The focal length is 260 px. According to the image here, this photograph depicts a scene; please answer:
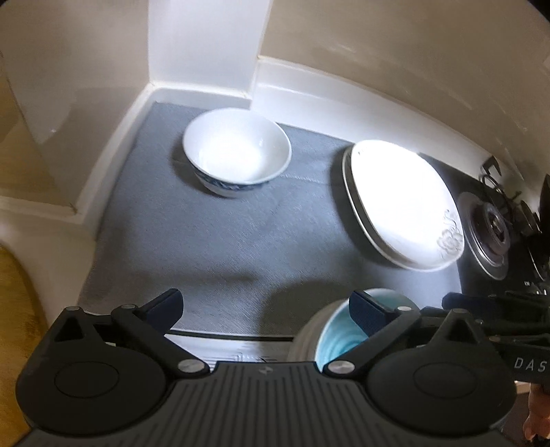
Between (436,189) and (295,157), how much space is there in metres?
0.251

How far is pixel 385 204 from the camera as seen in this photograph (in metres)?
0.336

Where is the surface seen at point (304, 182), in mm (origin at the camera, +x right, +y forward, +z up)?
(45, 328, 58)

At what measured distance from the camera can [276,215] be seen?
29.5cm

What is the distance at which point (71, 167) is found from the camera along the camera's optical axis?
172 millimetres

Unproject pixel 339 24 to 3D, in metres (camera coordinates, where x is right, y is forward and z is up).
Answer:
(0.122, 0.327, 0.353)

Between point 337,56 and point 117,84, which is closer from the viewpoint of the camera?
point 117,84

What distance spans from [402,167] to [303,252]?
0.245m

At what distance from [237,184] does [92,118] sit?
0.164 metres

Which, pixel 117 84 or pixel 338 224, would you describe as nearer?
pixel 117 84

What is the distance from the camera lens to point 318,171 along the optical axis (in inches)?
13.53

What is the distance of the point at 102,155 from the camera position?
0.224 m

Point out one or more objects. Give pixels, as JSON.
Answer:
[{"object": "black gas hob", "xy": [495, 227]}]

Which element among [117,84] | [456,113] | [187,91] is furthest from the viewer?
[456,113]

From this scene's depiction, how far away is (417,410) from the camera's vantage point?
3.8cm

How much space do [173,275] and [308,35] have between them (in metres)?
0.436

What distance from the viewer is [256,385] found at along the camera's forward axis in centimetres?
5.3

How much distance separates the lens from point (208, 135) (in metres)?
0.283
